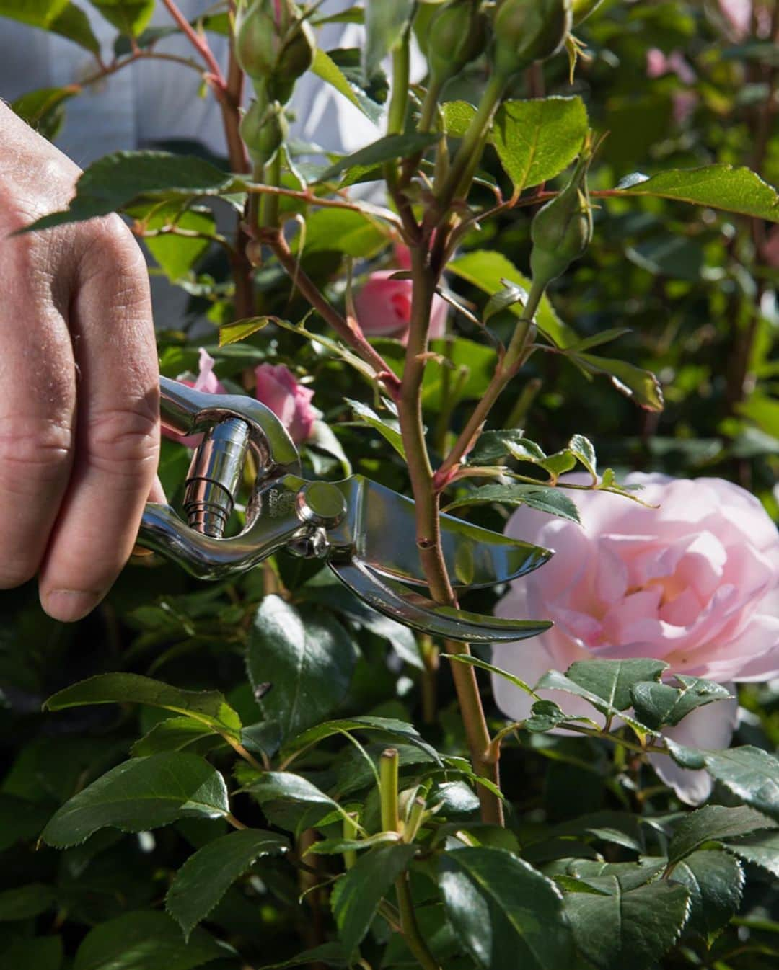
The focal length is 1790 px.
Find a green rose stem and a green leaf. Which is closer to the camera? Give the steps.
Green rose stem: at (431, 516), depth ≈ 52.3 cm
Green leaf: at (137, 184), depth ≈ 44.1 cm
Comparison: 44.1 < 52.3
Closer to the camera: green leaf
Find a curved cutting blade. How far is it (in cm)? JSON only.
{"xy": [431, 610], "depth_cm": 52.6}
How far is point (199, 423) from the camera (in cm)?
55.5
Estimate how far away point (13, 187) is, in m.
0.506
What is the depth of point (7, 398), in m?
0.490
